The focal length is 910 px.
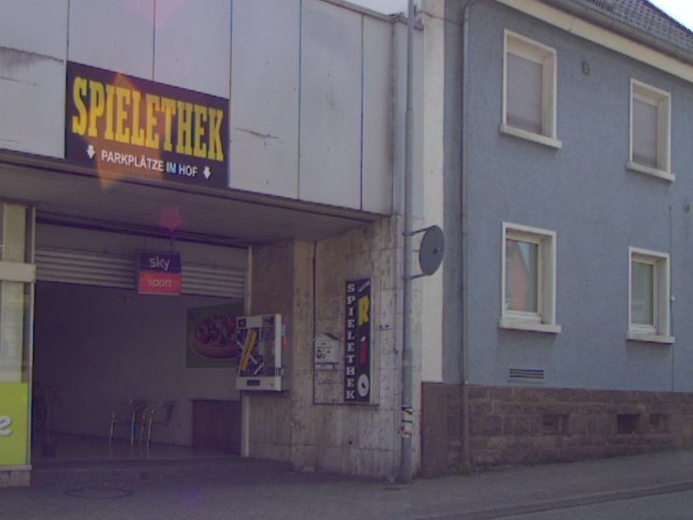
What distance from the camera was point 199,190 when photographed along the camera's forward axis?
10616 millimetres

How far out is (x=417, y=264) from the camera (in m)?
11.9

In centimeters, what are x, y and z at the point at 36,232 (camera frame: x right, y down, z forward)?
(-394, -37, 1118)

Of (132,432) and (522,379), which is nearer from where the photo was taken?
(522,379)

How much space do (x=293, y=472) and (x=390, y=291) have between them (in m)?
2.57

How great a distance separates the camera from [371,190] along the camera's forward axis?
12.1 m

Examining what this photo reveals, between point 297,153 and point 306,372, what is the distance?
10.6 ft

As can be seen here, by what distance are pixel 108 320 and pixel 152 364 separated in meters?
1.77

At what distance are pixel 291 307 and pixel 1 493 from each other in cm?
505

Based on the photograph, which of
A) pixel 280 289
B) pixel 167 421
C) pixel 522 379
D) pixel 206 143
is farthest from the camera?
pixel 167 421

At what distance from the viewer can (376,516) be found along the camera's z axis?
8.99 metres

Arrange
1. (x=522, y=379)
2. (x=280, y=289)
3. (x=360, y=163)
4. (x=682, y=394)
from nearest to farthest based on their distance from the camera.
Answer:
(x=360, y=163) → (x=280, y=289) → (x=522, y=379) → (x=682, y=394)

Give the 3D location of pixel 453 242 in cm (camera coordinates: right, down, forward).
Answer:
(140, -21, 1299)

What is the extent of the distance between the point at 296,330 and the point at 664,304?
736cm

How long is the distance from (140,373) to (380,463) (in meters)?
6.27

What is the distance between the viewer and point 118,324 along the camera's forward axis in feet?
55.9

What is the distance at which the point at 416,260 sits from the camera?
1177 centimetres

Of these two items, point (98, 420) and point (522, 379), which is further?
point (98, 420)

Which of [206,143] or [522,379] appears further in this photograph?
[522,379]

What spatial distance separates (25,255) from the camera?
1003cm

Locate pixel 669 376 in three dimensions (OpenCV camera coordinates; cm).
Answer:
(548, 200, 1690)

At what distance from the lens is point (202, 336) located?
1511 centimetres

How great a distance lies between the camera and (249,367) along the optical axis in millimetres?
12714
